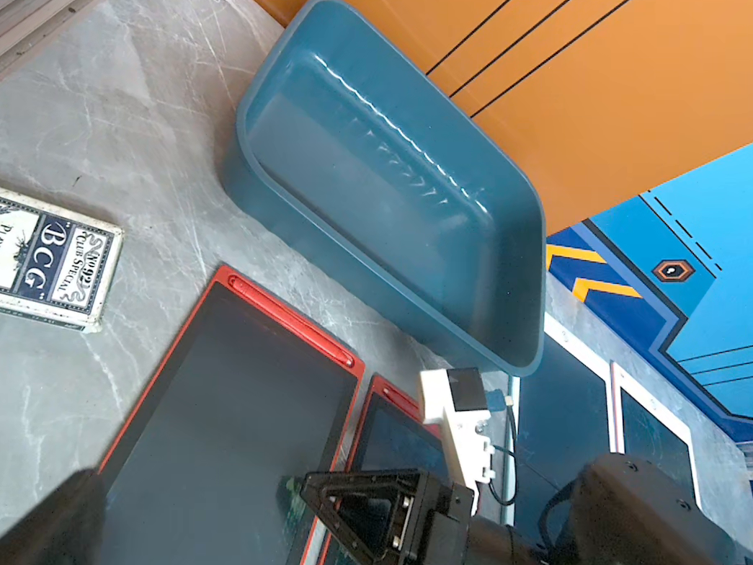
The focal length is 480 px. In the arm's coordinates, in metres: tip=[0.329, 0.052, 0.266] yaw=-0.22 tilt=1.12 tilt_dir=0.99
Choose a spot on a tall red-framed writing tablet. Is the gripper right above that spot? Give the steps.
Tall red-framed writing tablet: pixel (217, 437)
Where the gripper would land: (79, 514)
Offset right in the picture ≈ 0.075 m
Offset up in the picture ≈ 0.042 m
Picture right, in the arm's axes = (cos(yaw), sin(yaw)) = (cos(-0.22), sin(-0.22)) = (0.976, -0.218)
Picture up, in the arm's axes = (-sin(yaw), cos(yaw)) = (0.218, 0.976)
Move = offset right × picture right + offset up × picture up = 0.075 × (0.976, -0.218) + 0.042 × (0.218, 0.976) = (0.082, 0.025) m
Goal = tip + move = (0.329, 0.052) + (0.082, 0.025) = (0.411, 0.077) m
Length of the move = √(0.082² + 0.025²) = 0.086 m
Lined up (within 0.02 m)? 0.086 ≥ 0.02, so no
